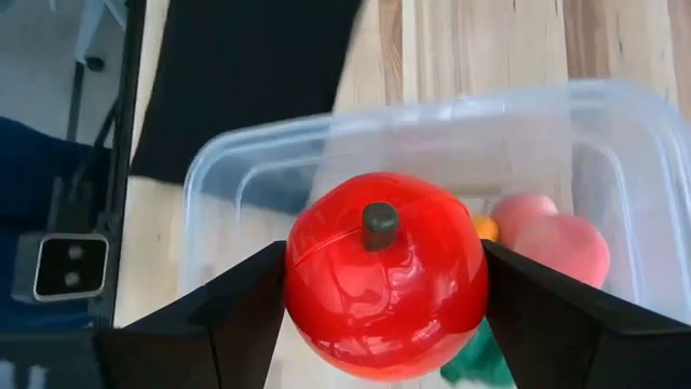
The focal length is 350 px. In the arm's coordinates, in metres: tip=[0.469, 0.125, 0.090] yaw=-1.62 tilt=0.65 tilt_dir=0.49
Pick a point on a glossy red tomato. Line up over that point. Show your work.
Glossy red tomato: at (387, 284)
Going straight down, the gripper lands at: (385, 255)
Gap right in the picture ≈ 0.008 m
Gap up in the picture ≈ -0.007 m
Picture right, in the arm's axes = (cos(yaw), sin(yaw)) = (cos(-1.62), sin(-1.62)) = (-0.049, -0.999)
Picture up, in the arm's axes = (-sin(yaw), cos(yaw)) = (0.999, -0.049)
Move = gap right * picture right + gap up * picture up = 0.008 * (-0.049, -0.999) + (-0.007) * (0.999, -0.049) = (-0.007, -0.008) m
Target = tip + move = (0.469, 0.125) + (-0.007, -0.008) = (0.462, 0.117) m
Distance to move = sqrt((-0.007)^2 + (-0.008)^2) = 0.011 m
Lined up before moving (within 0.02 m)? 0.011 < 0.02, so yes
